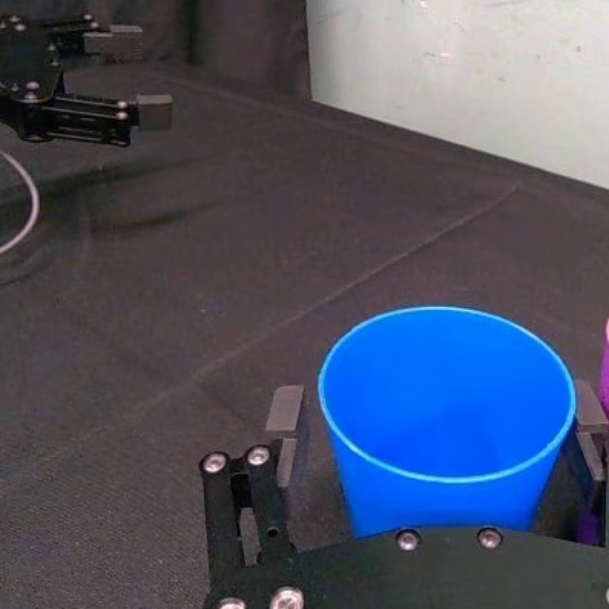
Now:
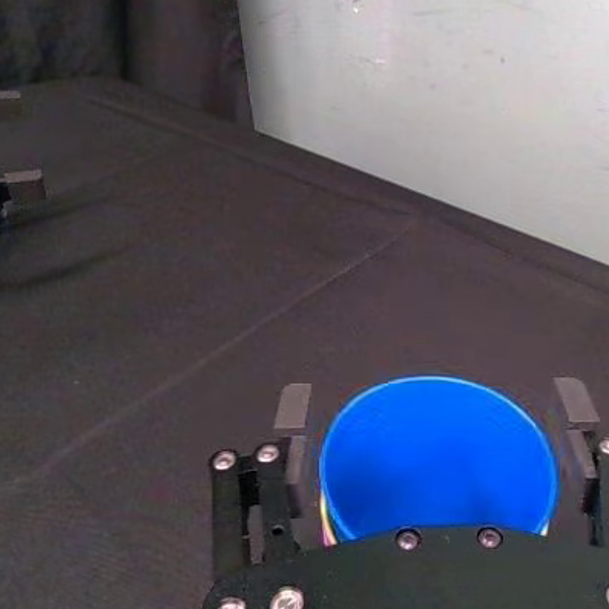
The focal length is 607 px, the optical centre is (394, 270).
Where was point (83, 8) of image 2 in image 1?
out of view
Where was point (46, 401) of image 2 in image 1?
[175, 326]
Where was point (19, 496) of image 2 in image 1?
[165, 409]
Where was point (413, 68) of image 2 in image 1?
[482, 60]
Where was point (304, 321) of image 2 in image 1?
[429, 264]
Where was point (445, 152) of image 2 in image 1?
[511, 145]
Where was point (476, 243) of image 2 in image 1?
[588, 203]
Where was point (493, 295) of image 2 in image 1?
out of view
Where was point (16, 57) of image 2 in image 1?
hidden
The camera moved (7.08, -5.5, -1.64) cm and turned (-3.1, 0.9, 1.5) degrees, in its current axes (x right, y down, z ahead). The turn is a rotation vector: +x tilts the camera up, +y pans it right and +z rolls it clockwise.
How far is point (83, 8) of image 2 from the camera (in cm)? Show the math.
Same point in image 1: out of view, so can't triangulate
Depth ≈ 76.6 cm
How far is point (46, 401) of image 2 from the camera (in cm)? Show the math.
Same point in image 1: (175, 326)
Lens distortion: small
Without the rotation = (175, 326) rotated by (3.1, -0.9, -1.5) degrees = (166, 299)
Shift in x = 166 - 46 = 120 px
Pixels from centre = 166 - 394 = -228 px
Depth = (focal length * move right - pixels from centre * move ahead) / shift = (607 * 7.08 - (-228) * (-1.64)) / 120 = (4297.56 - 373.92) / 120 = 3923.64 / 120 = 32.7 cm
